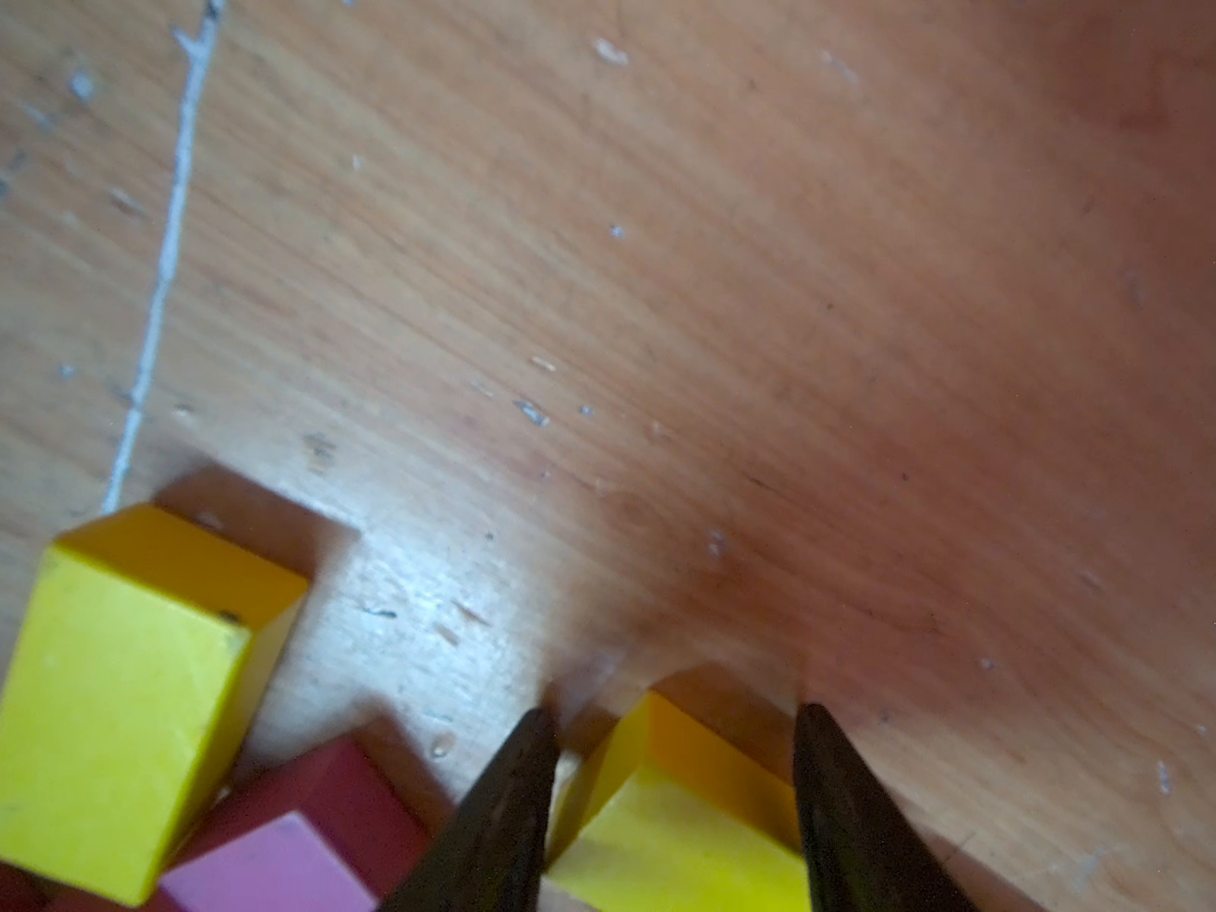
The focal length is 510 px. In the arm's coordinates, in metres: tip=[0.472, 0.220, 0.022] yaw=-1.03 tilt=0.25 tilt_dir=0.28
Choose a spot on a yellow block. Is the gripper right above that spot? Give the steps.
Yellow block: at (675, 821)
Going straight down, the gripper lands at: (683, 740)
Offset right in the picture ≈ -0.002 m
Offset up in the picture ≈ -0.005 m
Picture right, in the arm's axes = (cos(yaw), sin(yaw)) = (cos(-1.03), sin(-1.03)) = (0.515, -0.857)
Picture up, in the arm's axes = (-sin(yaw), cos(yaw)) = (0.857, 0.515)
Move = offset right × picture right + offset up × picture up = -0.002 × (0.515, -0.857) + (-0.005) × (0.857, 0.515) = (-0.005, -0.001) m
Target = tip + move = (0.472, 0.220) + (-0.005, -0.001) = (0.467, 0.219) m
Length of the move = √((-0.005)² + (-0.001)²) = 0.005 m
Lined up (within 0.02 m)? 0.005 < 0.02, so yes
